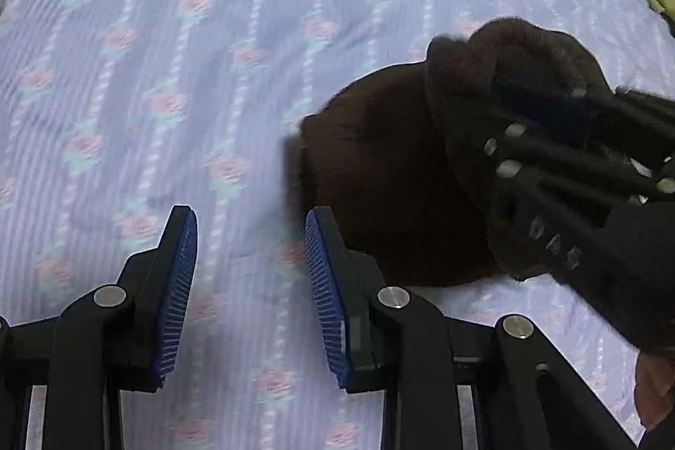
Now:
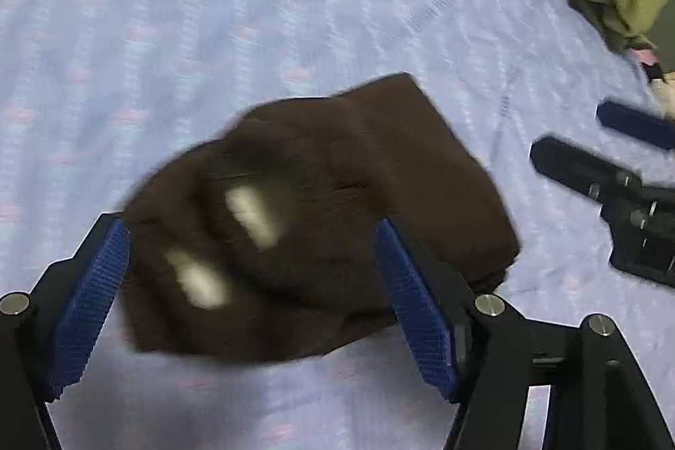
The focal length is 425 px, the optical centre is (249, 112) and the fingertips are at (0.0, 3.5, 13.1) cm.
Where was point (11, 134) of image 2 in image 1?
[186, 20]
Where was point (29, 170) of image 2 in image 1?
[204, 60]
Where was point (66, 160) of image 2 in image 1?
[250, 56]
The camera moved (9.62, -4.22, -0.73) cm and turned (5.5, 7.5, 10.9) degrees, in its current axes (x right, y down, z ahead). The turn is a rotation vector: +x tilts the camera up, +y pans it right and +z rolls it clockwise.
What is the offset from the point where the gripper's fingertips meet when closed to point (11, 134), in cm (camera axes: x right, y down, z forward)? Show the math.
In image 1: (186, 20)
Lens distortion: too large to triangulate
Estimated depth ~ 30.4 cm
Right of the camera ~ -19.3 cm
Down from the camera ~ 1.8 cm
From the fingertips = (right, down, depth) - fingertips = (-19.3, 1.8, 30.4) - (0.0, 3.5, 13.1) = (-19.3, -1.7, 17.3) cm
Would closing now pinch that exact spot? no
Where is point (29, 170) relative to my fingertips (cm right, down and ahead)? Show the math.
In image 1: (204, 60)
Lens distortion: too large to triangulate
Estimated depth ~ 29.2 cm
Right of the camera ~ -16.9 cm
Down from the camera ~ 4.5 cm
From the fingertips = (right, down, depth) - fingertips = (-16.9, 4.5, 29.2) - (0.0, 3.5, 13.1) = (-16.9, 1.0, 16.1) cm
Would closing now pinch that exact spot? no
